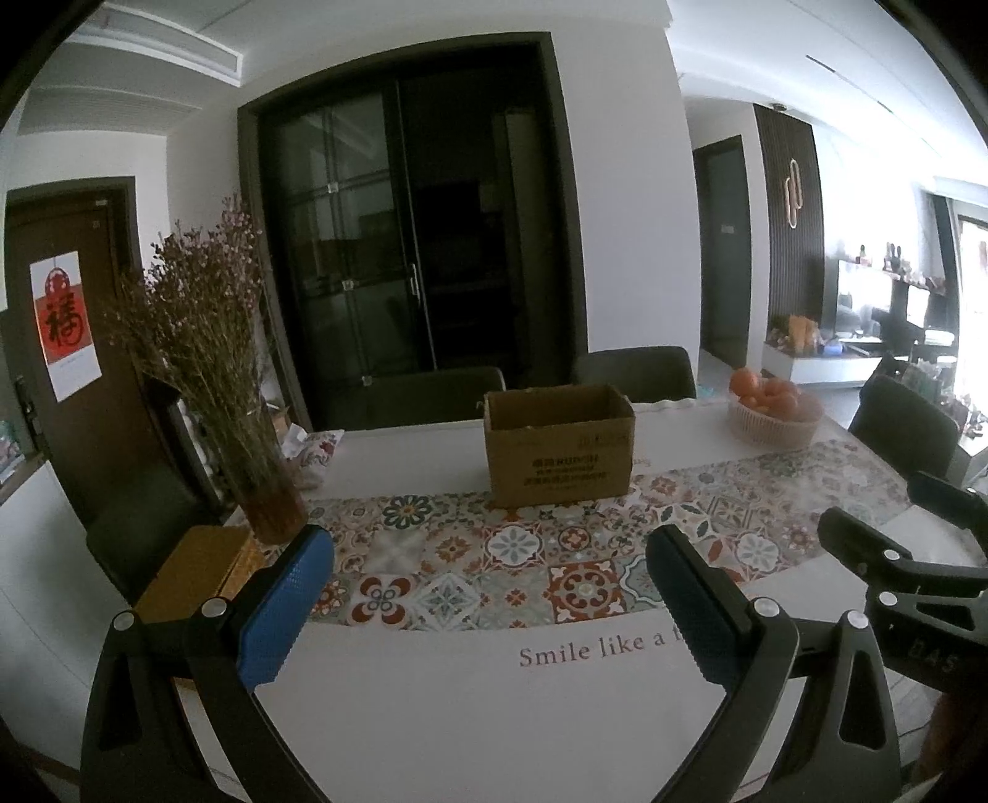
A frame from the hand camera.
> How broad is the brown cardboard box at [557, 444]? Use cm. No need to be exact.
23 centimeters
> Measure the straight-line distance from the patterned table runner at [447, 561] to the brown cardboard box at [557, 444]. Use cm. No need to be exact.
24 centimeters
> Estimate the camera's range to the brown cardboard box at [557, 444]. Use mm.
563 millimeters
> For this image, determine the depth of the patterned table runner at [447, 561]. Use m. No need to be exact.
0.53 meters
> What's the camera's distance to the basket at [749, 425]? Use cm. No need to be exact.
68 centimeters
